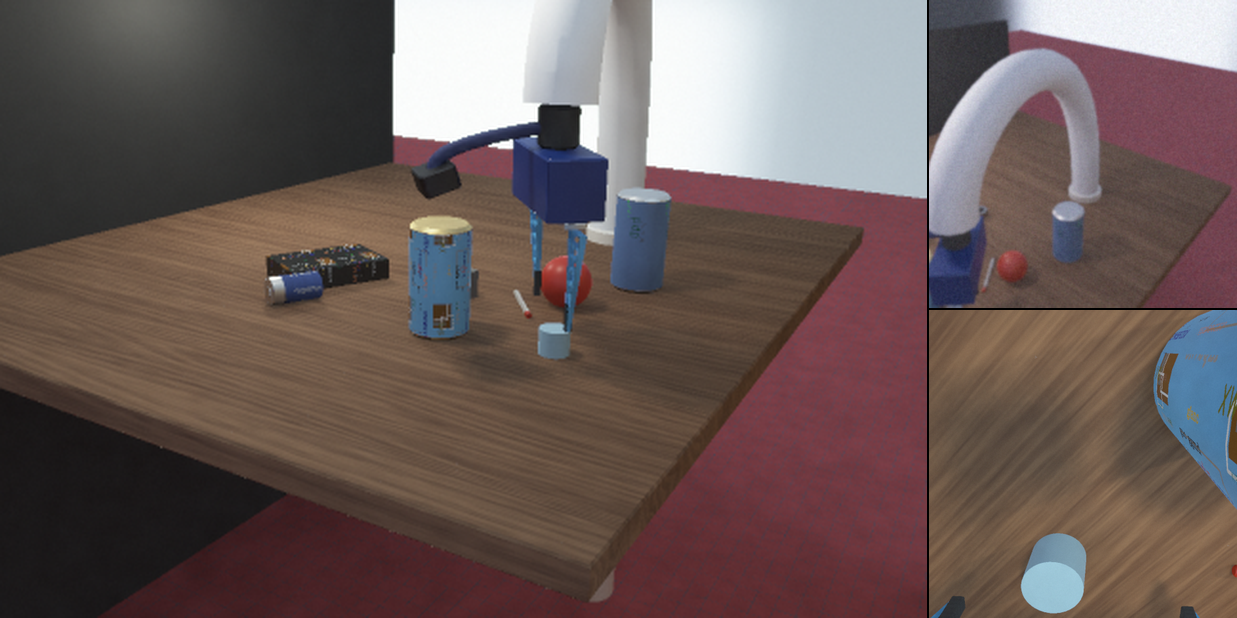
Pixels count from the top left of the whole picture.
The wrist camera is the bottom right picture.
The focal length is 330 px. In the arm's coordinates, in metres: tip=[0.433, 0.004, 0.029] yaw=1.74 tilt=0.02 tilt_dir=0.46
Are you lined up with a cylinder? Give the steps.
Cylinder: pixel (1054, 574)
Going straight down, the gripper lands at: (1075, 587)
Error right in the image ≈ -0.011 m
Error up in the image ≈ 0.008 m
Image right, in the arm's axes = (cos(yaw), sin(yaw)) = (cos(1.74), sin(1.74)) = (-0.168, 0.986)
Image up, in the arm's axes = (-sin(yaw), cos(yaw)) = (-0.986, -0.168)
Move = error right · image right + error up · image up = -0.011 · (-0.168, 0.986) + 0.008 · (-0.986, -0.168) = (-0.006, -0.012) m
New position = tip + move = (0.433, 0.004) + (-0.006, -0.012) = (0.427, -0.008) m
Distance to move = √((-0.006)² + (-0.012)²) = 0.013 m
Lined up (within 0.02 m)? 0.013 < 0.02, so yes
